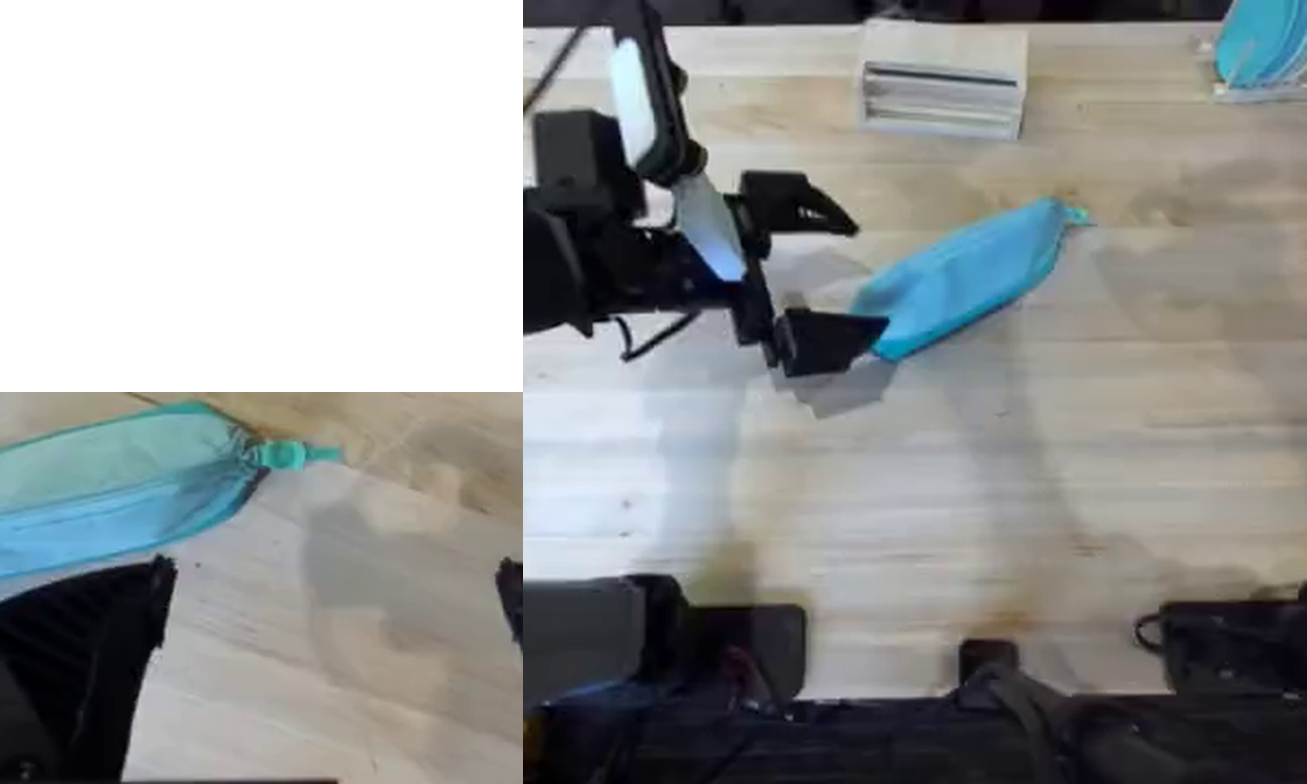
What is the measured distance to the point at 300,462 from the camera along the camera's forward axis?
459 millimetres

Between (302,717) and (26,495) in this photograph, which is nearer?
(26,495)

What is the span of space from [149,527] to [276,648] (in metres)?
0.12

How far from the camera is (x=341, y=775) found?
500mm

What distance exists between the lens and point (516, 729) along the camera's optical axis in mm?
477

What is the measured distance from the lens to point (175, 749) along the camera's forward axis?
51.5 centimetres

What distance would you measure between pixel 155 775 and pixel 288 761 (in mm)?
92

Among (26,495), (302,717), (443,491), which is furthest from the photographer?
(302,717)

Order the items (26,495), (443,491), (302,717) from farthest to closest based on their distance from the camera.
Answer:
(302,717), (443,491), (26,495)

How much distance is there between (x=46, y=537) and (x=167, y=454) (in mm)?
87

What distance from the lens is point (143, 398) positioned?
479 mm

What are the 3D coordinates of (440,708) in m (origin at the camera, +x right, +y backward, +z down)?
(0.119, -0.482, 0.079)

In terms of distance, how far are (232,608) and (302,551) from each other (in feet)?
0.20

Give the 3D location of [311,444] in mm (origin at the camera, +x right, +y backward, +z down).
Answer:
(33, -468, -94)

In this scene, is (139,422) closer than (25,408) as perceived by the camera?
Yes

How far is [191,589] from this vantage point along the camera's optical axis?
0.49 metres

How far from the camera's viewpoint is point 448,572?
46.8cm

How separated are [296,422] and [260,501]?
5.7 centimetres

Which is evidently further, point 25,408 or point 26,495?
point 25,408

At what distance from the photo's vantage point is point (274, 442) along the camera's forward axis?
1.540ft

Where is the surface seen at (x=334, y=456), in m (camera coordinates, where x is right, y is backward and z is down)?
(0.047, -0.467, -0.086)

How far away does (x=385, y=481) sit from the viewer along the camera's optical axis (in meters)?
0.47

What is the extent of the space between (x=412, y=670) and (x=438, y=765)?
0.07 metres
